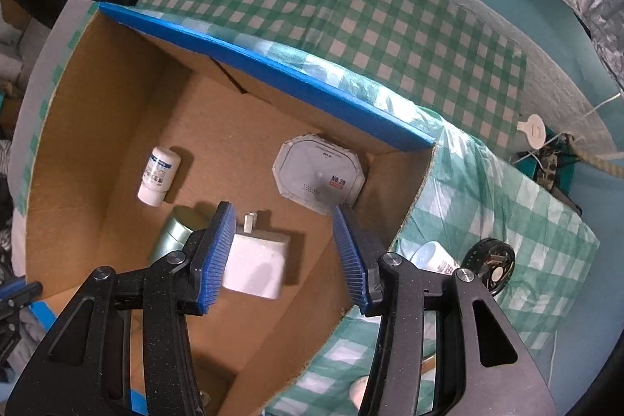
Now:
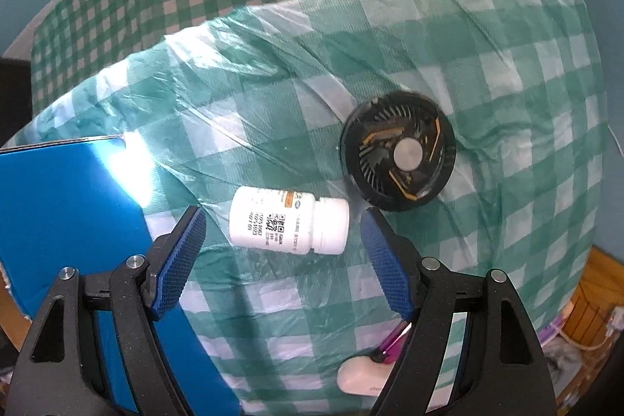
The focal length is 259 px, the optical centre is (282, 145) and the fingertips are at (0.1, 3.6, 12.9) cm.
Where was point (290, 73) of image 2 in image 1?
[481, 199]
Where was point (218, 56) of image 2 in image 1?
[463, 162]
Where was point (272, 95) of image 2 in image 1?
[468, 203]
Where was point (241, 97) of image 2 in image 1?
[458, 193]
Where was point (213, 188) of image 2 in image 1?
[411, 231]
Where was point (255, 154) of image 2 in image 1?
[443, 227]
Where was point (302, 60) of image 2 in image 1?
[490, 197]
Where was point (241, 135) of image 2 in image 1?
[444, 212]
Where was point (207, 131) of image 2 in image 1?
[432, 197]
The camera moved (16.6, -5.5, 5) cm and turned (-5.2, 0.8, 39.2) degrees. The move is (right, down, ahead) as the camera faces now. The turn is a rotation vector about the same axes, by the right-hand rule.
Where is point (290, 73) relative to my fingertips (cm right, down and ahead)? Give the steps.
Same point in image 1: (481, 199)
Lens distortion: too large to triangulate
Depth by eye ≈ 13.8 cm
Right of the camera = (x − centre x) × depth / focal length = (290 − 282) × 13.8 / 259 = 0.4 cm
Down from the camera = (y − centre y) × depth / focal length = (73 − 145) × 13.8 / 259 = -3.8 cm
From the fingertips = (right, down, depth) − fingertips = (0.4, -3.8, 13.8) − (0.1, 3.6, 12.9) = (0.3, -7.4, 0.9) cm
Between the fingers? no
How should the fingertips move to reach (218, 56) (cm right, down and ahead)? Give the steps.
Same point in image 1: (463, 162)
Lens distortion: too large to triangulate
Depth by eye ≈ 14.1 cm
Right of the camera ≈ -3.7 cm
Down from the camera ≈ -5.2 cm
From the fingertips = (right, down, depth) − fingertips = (-3.7, -5.2, 14.1) − (0.1, 3.6, 12.9) = (-3.8, -8.8, 1.2) cm
Between the fingers? no
